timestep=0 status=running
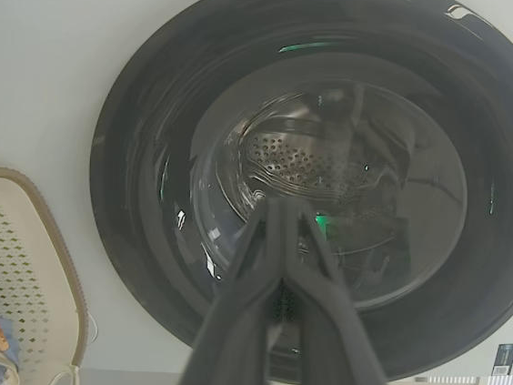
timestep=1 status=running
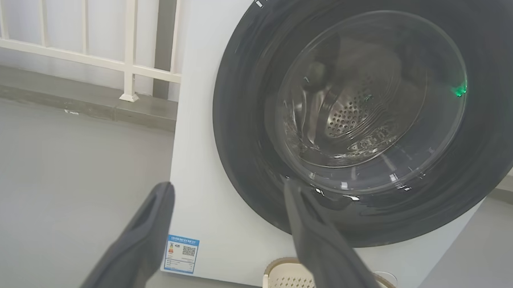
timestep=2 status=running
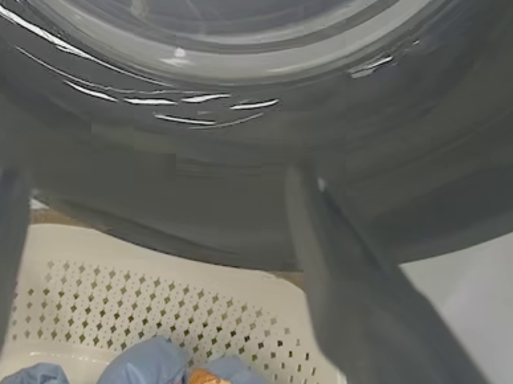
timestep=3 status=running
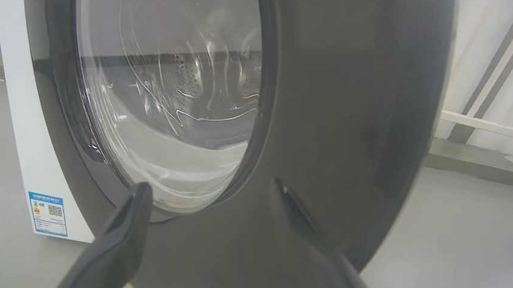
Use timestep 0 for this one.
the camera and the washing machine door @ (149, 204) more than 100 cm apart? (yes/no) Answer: no
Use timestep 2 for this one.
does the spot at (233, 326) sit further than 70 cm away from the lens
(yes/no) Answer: no
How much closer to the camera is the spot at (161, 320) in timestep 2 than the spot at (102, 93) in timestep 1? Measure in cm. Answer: 77.8 cm
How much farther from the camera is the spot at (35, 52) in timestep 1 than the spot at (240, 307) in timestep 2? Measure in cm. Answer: 68.9 cm
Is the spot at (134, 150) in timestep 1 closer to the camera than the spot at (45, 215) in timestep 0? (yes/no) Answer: no
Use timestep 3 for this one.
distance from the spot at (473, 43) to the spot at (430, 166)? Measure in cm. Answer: approx. 58.2 cm
